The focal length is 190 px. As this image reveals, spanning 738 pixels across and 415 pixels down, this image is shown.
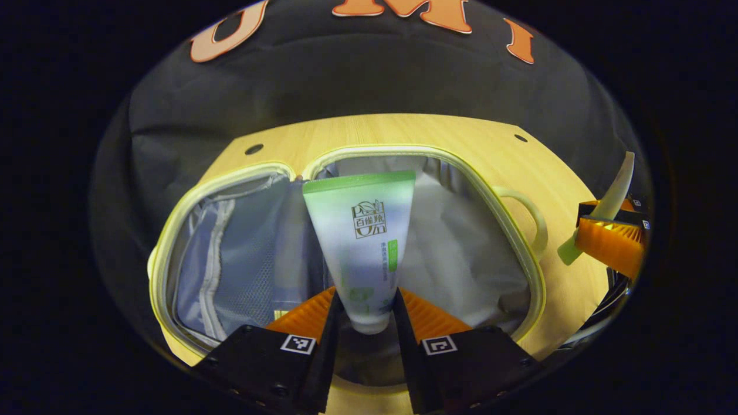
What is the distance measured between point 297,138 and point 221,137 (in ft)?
0.999

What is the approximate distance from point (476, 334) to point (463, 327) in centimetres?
1.7

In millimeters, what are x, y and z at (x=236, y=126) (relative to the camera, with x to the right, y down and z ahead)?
(-409, -289, 424)

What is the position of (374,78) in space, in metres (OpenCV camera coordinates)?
(0.015, -0.384, 0.384)

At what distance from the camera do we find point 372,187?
0.239ft

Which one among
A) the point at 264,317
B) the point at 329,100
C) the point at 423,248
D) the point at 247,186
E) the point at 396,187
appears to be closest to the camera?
the point at 396,187

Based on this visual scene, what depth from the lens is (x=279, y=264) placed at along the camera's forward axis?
0.145m

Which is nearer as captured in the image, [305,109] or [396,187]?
[396,187]

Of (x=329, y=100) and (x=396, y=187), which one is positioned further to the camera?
(x=329, y=100)

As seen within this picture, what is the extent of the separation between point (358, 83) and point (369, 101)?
7.4cm

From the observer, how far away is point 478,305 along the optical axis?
0.150 m

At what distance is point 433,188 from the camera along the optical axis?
10.41 inches

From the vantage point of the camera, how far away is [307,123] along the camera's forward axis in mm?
486

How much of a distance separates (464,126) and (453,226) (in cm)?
44.7

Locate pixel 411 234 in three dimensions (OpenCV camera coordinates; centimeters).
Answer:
(5.1, 3.7, 22.0)

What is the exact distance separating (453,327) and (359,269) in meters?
0.066

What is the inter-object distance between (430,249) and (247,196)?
27.1 centimetres

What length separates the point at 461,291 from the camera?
0.165 metres

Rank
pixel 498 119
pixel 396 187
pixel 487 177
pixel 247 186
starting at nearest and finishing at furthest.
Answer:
pixel 396 187 < pixel 247 186 < pixel 487 177 < pixel 498 119

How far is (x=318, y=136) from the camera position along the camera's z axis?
0.427m

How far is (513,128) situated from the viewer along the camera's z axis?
53.4 centimetres

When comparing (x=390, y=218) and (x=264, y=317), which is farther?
(x=264, y=317)

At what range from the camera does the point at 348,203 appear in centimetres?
7.4
